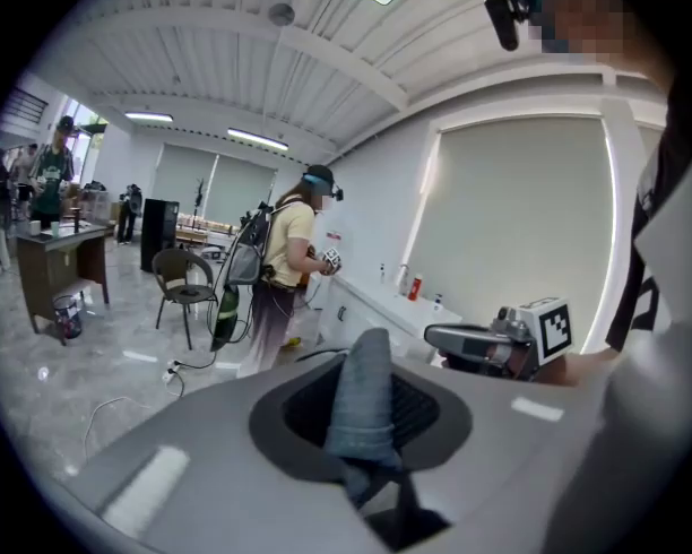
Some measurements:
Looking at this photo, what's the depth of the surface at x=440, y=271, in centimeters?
Approximately 128.6 centimeters.

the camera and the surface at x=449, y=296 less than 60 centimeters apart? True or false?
false

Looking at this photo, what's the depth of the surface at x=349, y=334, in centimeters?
It's roughly 118.1 centimeters from the lens.

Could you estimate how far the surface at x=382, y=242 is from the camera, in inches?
69.6 inches or so.

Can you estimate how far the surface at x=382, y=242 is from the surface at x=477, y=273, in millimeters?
Around 983 millimeters, point to point.

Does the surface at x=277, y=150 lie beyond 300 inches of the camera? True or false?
false

